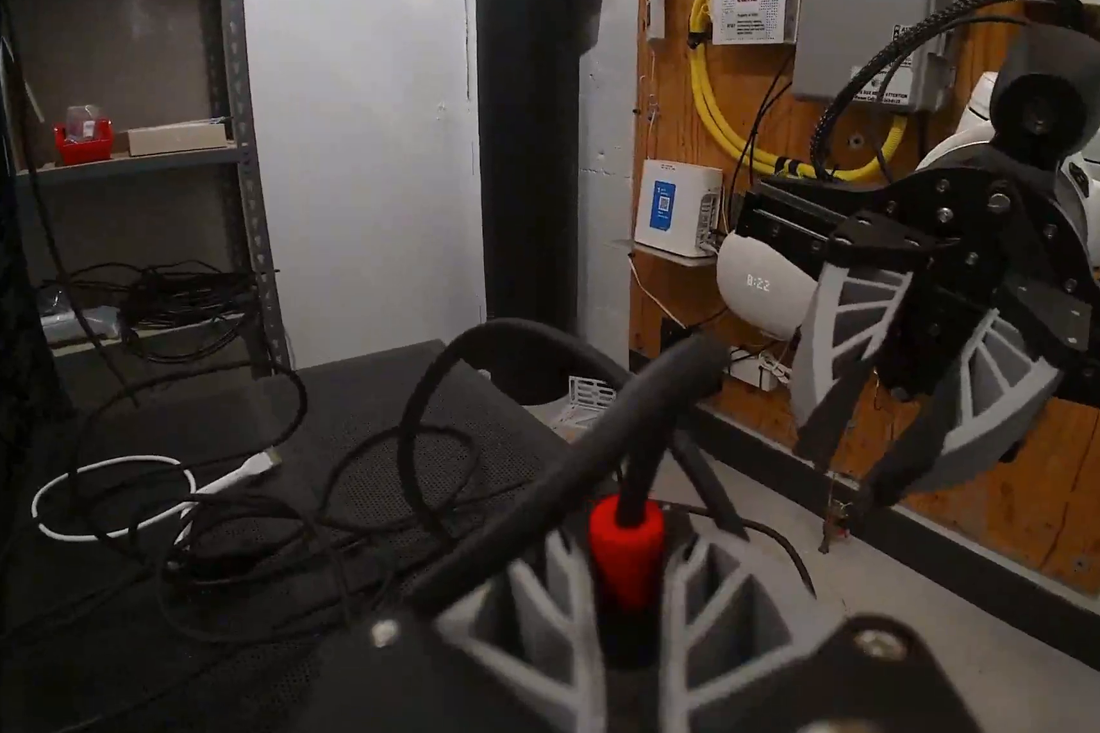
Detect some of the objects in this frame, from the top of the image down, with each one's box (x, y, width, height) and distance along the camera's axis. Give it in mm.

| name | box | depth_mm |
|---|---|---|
| red plastic bin | [54, 117, 59, 48] | 997 |
| brown cardboard box | [126, 119, 106, 38] | 1123 |
| white box | [634, 160, 89, 99] | 1370 |

